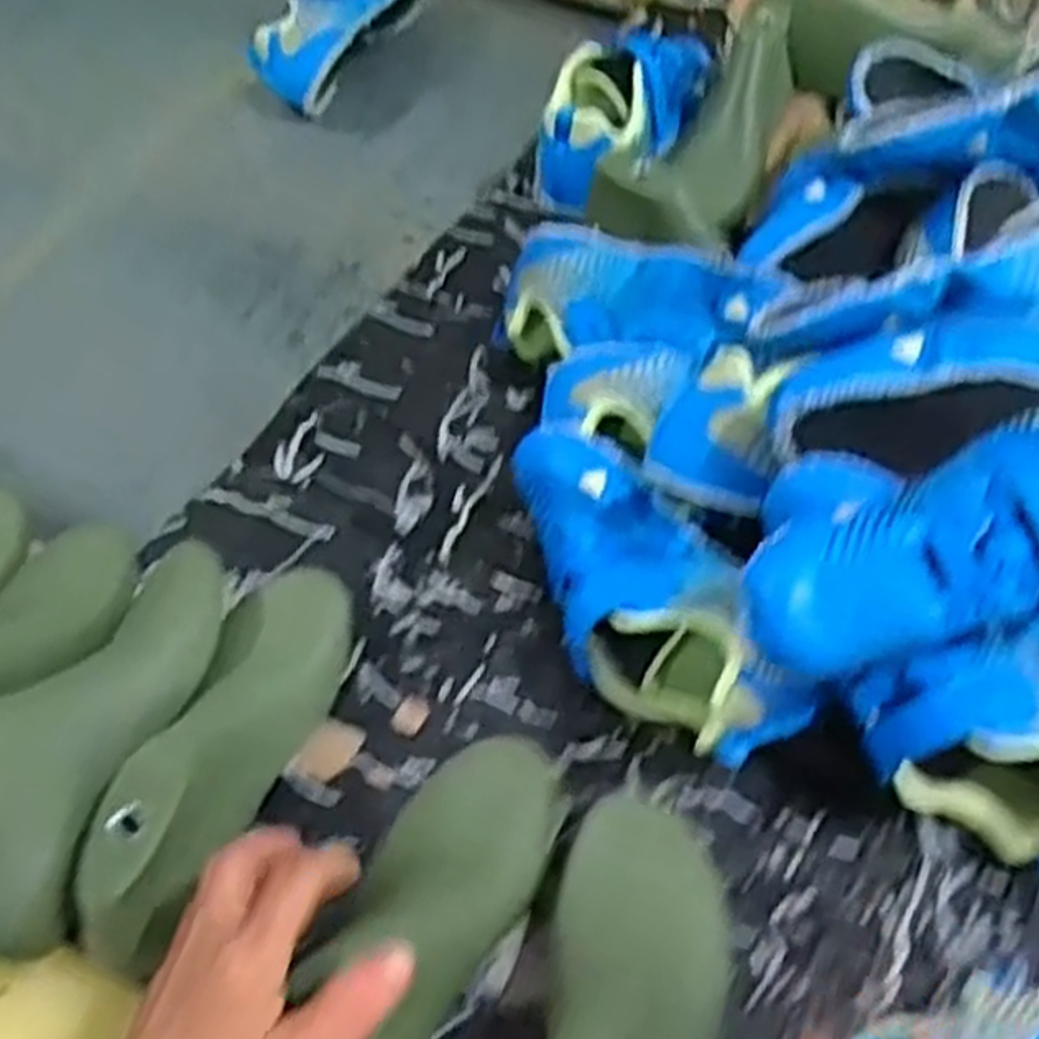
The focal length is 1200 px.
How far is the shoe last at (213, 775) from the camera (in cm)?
58.1
